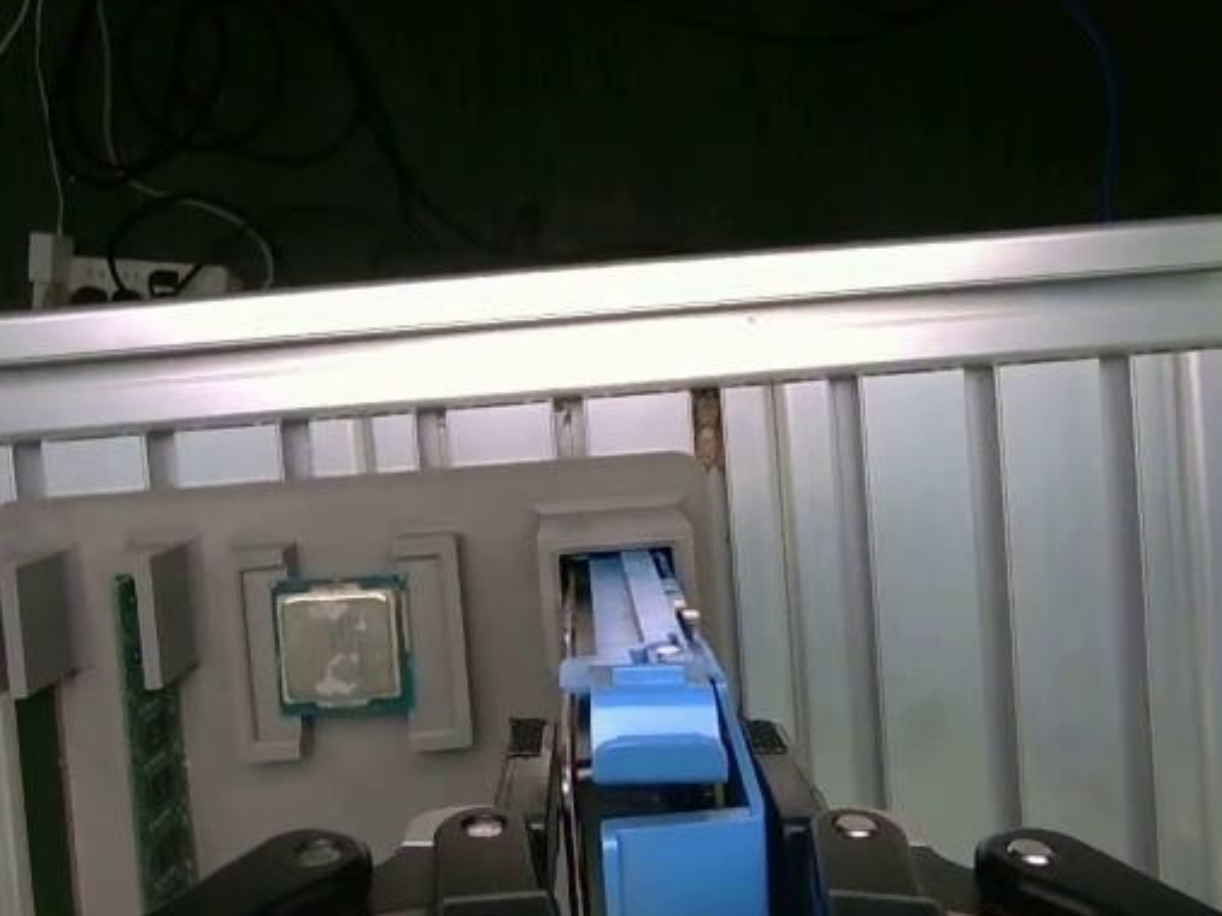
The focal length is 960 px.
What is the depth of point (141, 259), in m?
1.12
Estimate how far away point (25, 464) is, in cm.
27.7
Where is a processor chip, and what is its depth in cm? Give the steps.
Location: (343, 649)
Edge pixels: (338, 581), (346, 711)
Size in pixels = √((346 − 338)² + (711 − 581)²) = 130 px
True size ≈ 3.6 cm
Distance from the camera = focal length × true size / size in pixels = 960 × 3.6 / 130 = 26.6 cm
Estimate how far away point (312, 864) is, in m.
0.10
